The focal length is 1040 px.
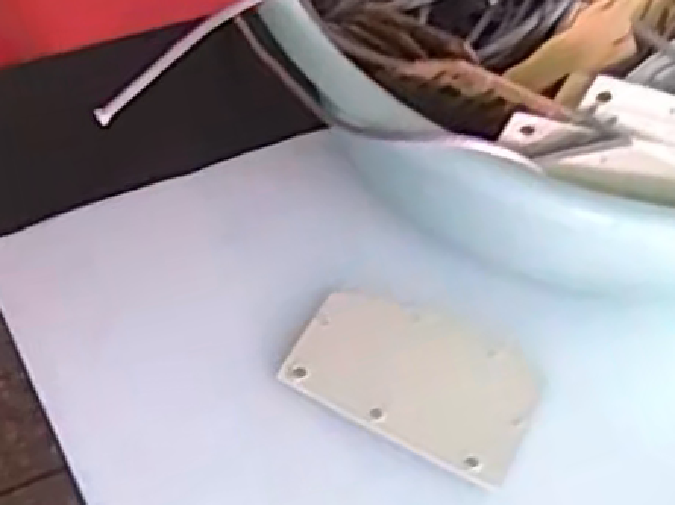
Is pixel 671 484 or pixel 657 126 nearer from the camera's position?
pixel 657 126

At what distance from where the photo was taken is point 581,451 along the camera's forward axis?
36.0 cm

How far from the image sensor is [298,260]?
0.40 meters

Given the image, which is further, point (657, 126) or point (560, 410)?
point (560, 410)

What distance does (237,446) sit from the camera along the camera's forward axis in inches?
14.00

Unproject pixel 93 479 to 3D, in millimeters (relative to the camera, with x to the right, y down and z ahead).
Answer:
(-80, 74, 344)

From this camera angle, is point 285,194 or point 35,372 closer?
point 35,372

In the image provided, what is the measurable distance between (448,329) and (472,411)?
1.24 inches

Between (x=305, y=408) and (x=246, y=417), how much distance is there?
0.068ft

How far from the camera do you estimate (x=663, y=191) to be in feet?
1.06

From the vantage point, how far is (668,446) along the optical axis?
1.191ft

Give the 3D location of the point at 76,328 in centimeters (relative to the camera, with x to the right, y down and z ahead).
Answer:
(-9.4, 2.7, 37.4)

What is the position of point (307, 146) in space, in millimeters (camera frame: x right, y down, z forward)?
(-13, -45, 439)

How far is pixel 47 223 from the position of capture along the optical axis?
39.9 cm

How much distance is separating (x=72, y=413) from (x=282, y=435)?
7.2 cm

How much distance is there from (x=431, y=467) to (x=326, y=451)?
0.04 meters

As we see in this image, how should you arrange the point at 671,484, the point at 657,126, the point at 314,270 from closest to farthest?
the point at 657,126 < the point at 671,484 < the point at 314,270

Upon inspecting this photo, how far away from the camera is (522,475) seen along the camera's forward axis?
0.35m

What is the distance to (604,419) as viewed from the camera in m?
0.37

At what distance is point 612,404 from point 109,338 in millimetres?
179

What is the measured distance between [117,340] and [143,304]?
0.02 m

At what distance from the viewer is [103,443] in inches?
13.79

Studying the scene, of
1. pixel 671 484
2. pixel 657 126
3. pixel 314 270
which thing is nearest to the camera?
pixel 657 126
